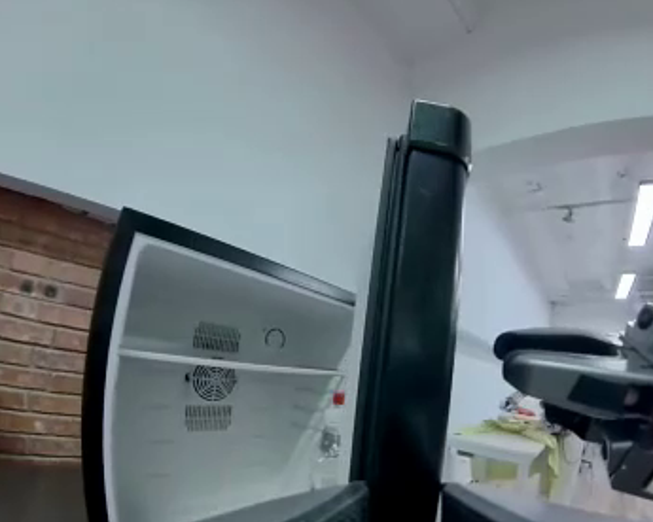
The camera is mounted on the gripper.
1. I need to know which is nearer the camera, the point at column 150, row 316 or the point at column 277, row 197.
The point at column 150, row 316
2. Estimate depth: the point at column 307, row 483.
0.484 metres
3. Determine whether the point at column 652, row 475 is located at a distance greater than 0.04 metres from the camera.
Yep
4. Work out how far the point at column 209, row 125 is from the camera's viewpoint.
0.966 metres
5. I'd like the distance from the camera to the point at column 341, row 104.
1.383 metres
6. How far off is the point at column 625, row 218 from whoever took this picture?
2.240 metres
7. The point at column 341, row 104 from the point at column 209, row 125, distance?
0.673 metres
